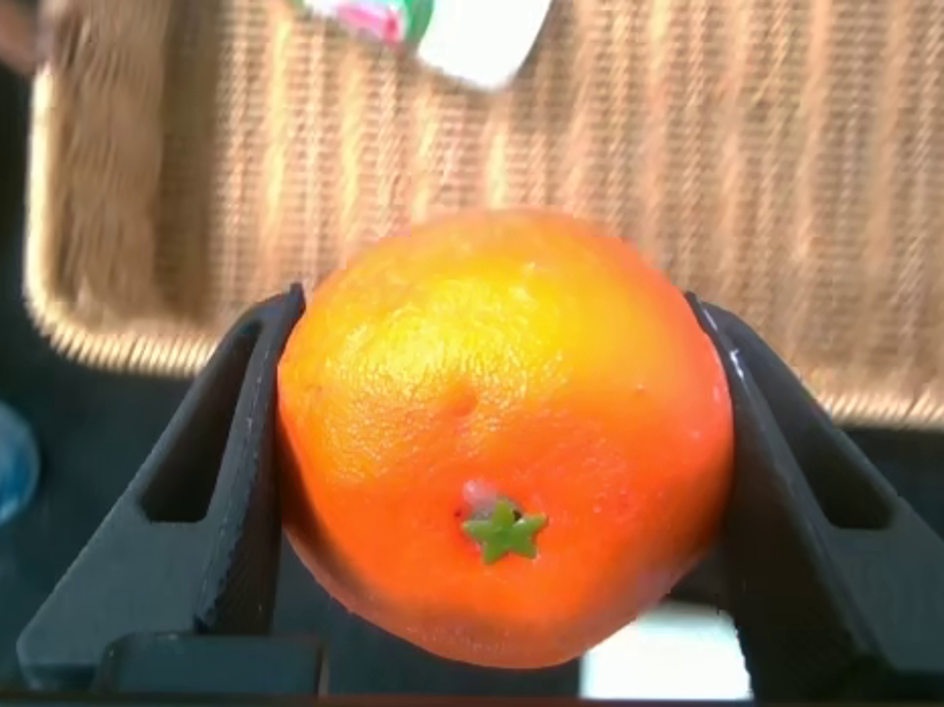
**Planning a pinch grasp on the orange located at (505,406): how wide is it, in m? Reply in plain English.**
Edge to edge, the orange located at (505,406) spans 0.063 m.

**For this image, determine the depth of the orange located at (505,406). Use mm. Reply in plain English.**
The camera is separated from the orange located at (505,406) by 83 mm.

